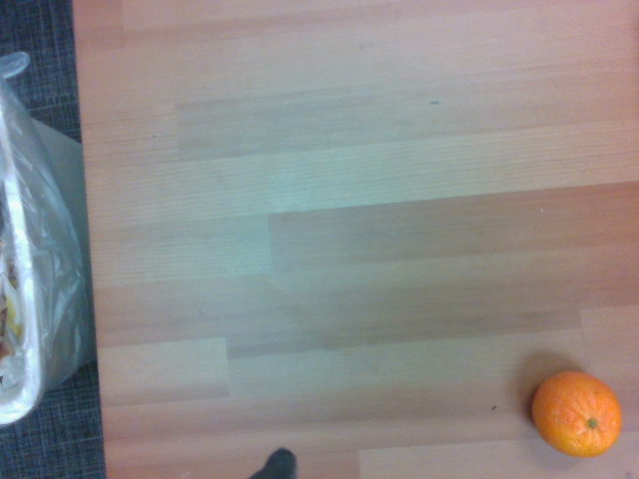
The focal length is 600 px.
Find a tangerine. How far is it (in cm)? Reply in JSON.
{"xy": [576, 413], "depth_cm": 37.4}
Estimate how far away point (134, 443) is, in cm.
41.5
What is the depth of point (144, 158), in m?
0.422
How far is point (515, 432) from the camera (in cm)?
41.1
